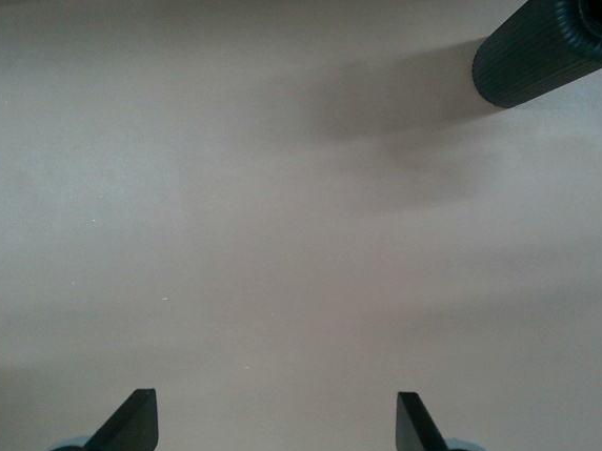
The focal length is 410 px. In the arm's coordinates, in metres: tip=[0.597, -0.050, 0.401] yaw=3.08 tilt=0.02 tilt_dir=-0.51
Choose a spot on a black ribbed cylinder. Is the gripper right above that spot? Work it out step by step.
Black ribbed cylinder: at (556, 41)
Going straight down, the gripper lands at: (302, 265)
Error right in the picture ~ 0.237 m
Error up in the picture ~ 0.226 m
Picture right, in the arm's axes = (cos(yaw), sin(yaw)) = (cos(3.08), sin(3.08)) = (-0.998, 0.062)
Picture up, in the arm's axes = (-sin(yaw), cos(yaw)) = (-0.062, -0.998)
Move = error right * picture right + error up * picture up = 0.237 * (-0.998, 0.062) + 0.226 * (-0.062, -0.998) = (-0.251, -0.211) m
New position = tip + move = (0.597, -0.050) + (-0.251, -0.211) = (0.346, -0.261) m
Distance to move = sqrt((-0.251)**2 + (-0.211)**2) = 0.328 m
Lined up (within 0.02 m)? 0.328 >= 0.02, so no
